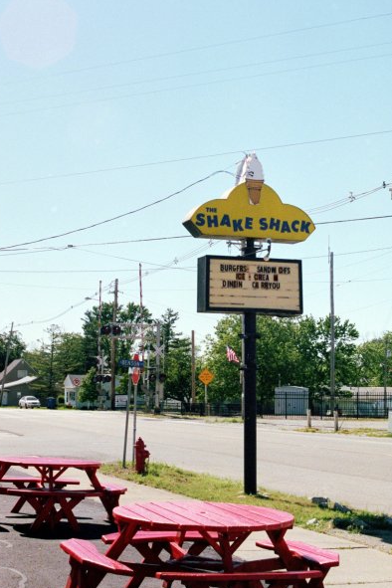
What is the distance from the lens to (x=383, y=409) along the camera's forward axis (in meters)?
65.6

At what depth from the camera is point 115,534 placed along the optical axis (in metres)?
6.26

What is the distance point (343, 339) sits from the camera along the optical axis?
7546 cm

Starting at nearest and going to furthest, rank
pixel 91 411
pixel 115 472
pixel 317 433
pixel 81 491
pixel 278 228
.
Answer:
pixel 81 491 < pixel 278 228 < pixel 115 472 < pixel 317 433 < pixel 91 411

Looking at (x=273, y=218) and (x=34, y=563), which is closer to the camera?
(x=34, y=563)

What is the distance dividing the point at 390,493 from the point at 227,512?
8.44 meters

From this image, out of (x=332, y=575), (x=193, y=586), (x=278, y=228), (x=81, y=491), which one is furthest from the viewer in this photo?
(x=278, y=228)

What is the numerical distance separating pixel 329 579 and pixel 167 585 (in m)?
1.58

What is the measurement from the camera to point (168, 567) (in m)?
5.75

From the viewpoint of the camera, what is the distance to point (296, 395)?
213 feet

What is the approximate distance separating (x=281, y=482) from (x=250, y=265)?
4790 mm

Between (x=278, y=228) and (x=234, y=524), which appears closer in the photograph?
(x=234, y=524)

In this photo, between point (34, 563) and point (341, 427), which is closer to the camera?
point (34, 563)

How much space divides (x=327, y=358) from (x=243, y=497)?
220 feet

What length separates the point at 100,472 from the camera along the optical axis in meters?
15.5

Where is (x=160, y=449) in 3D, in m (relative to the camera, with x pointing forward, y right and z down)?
(22.55, -1.05, 4.60)

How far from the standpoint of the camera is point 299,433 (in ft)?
113

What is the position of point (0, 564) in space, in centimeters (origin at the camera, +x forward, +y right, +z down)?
(697, -180, 249)

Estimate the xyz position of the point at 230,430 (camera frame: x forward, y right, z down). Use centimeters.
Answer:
(3510, 158, 628)

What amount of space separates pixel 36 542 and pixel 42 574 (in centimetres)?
154

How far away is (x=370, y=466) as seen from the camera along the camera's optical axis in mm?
18547

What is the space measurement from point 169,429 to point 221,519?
2954 cm

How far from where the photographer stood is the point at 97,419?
44.1 meters
